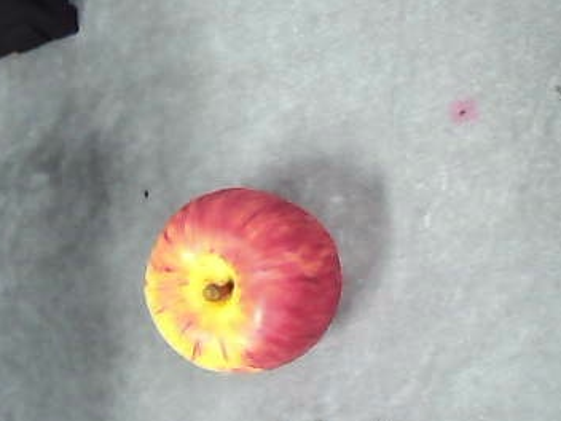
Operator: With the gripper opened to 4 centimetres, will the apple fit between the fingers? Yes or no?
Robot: No.
